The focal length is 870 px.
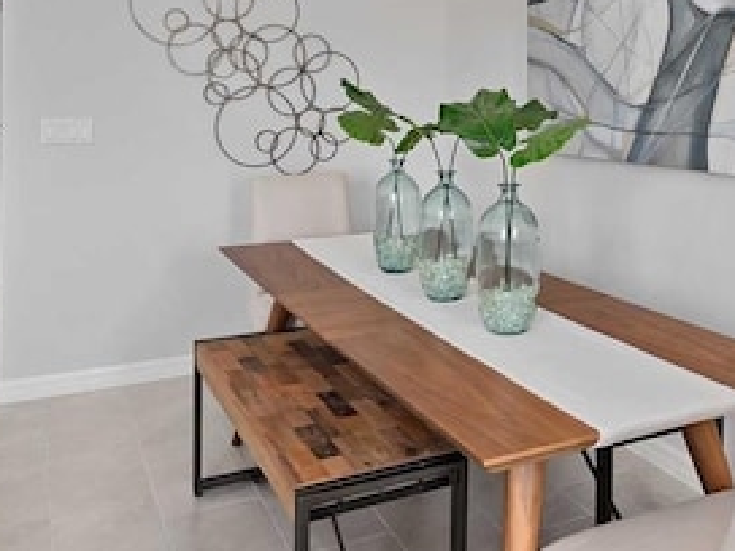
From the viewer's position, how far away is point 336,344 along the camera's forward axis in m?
2.05

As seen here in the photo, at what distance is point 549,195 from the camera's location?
3.54 m

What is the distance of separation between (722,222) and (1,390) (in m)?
2.98

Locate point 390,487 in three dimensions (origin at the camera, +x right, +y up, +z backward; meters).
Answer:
(0.06, -0.44, -1.85)

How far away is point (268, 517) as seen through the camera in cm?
278

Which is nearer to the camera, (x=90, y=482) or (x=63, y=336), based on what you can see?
(x=90, y=482)

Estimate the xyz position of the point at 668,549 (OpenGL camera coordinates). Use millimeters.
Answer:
(530, -479, -1493)

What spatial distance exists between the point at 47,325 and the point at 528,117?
106 inches

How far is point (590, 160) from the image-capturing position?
3245 mm

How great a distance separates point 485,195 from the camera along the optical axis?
4108 mm

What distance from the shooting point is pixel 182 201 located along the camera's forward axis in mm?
4074

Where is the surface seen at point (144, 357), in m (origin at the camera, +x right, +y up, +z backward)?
(-0.98, -0.36, -4.12)

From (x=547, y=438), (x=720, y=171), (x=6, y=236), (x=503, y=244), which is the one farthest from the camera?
(x=6, y=236)

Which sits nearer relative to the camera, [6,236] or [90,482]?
[90,482]

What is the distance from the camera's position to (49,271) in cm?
390

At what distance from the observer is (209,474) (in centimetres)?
310

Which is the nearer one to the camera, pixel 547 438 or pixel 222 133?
pixel 547 438

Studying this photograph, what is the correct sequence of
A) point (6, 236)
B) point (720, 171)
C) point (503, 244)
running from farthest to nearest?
point (6, 236), point (720, 171), point (503, 244)

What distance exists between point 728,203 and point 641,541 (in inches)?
55.1

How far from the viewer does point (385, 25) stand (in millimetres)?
4269

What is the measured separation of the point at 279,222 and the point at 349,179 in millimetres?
868

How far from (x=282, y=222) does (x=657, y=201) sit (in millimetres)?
1503

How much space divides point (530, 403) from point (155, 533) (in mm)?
1531
